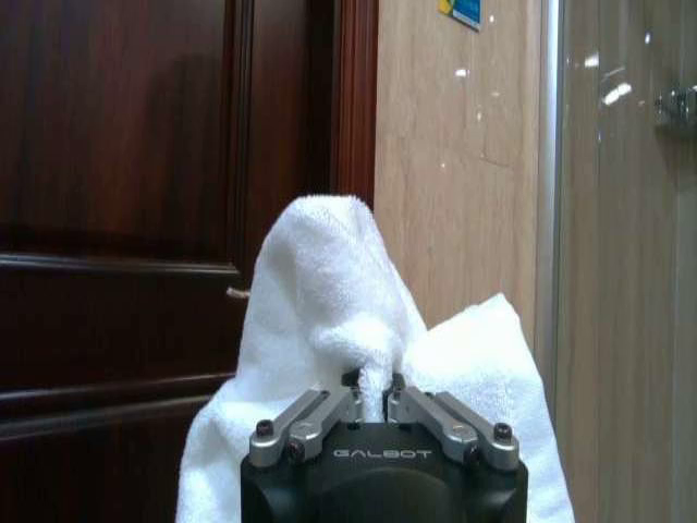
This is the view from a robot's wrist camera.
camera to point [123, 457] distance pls 554 millimeters.
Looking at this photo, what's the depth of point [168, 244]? 577 millimeters.
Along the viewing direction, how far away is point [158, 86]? 565 millimeters.
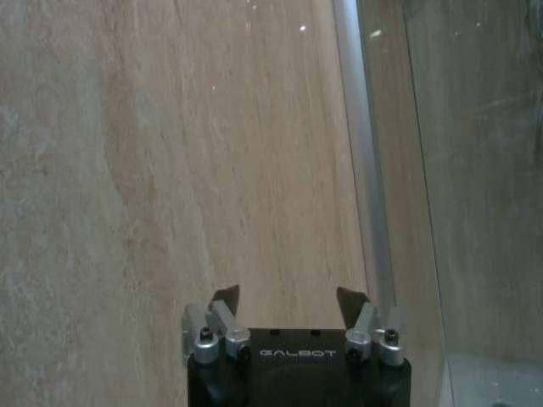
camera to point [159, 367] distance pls 210 millimeters.
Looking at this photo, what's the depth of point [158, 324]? 211 millimeters.
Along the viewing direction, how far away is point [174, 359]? 220 millimeters.
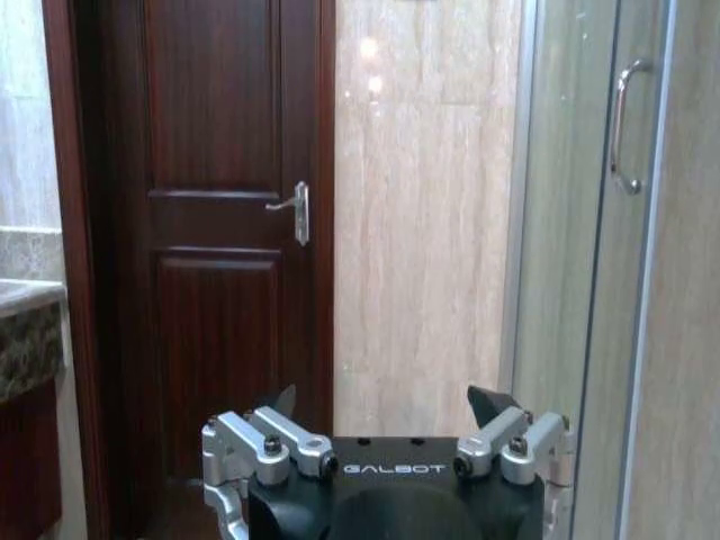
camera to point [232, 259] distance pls 1208 millimeters.
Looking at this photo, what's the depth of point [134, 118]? 1169 millimeters.
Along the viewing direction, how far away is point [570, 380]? 768 millimeters.
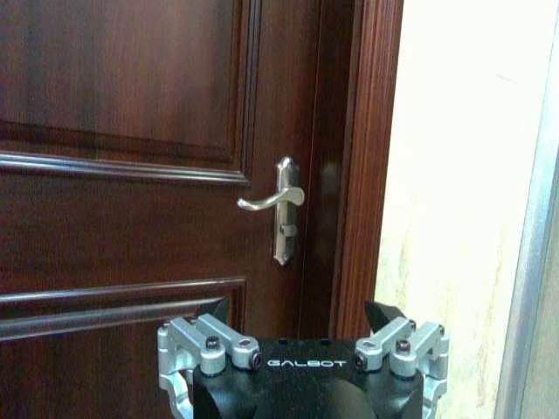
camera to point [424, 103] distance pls 513 millimeters.
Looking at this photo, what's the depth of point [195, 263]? 479 millimeters.
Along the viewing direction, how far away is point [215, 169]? 473 millimeters.
